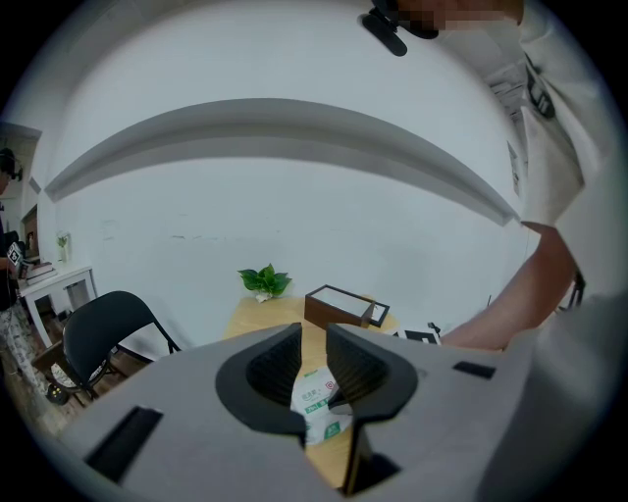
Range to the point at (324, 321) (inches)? Approximately 17.8 inches.
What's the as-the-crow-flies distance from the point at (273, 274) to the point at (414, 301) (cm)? Approximately 85.3 centimetres.
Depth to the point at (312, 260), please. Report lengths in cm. Approximately 64.6 centimetres.
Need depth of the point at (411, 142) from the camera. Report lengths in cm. Approximately 51.7 centimetres.
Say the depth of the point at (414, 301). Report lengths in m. Approximately 0.799 metres.
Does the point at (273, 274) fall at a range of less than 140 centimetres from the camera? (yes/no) Yes.
